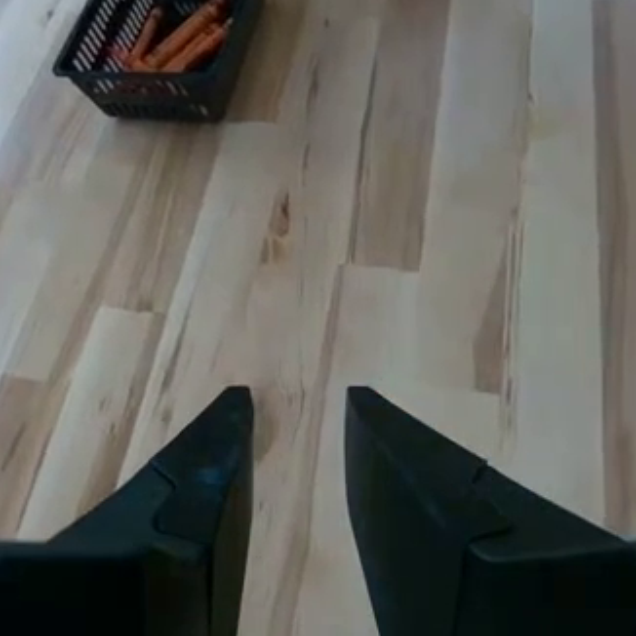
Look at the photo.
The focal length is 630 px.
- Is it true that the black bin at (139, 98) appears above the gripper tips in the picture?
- Yes.
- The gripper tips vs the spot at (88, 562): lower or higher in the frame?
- In the frame, the gripper tips appear higher than the spot at (88, 562).
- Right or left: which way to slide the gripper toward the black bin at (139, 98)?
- The answer is left.
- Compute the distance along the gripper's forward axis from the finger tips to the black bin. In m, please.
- 0.330 metres or so.
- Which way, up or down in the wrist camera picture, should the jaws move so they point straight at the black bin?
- In the picture, up.
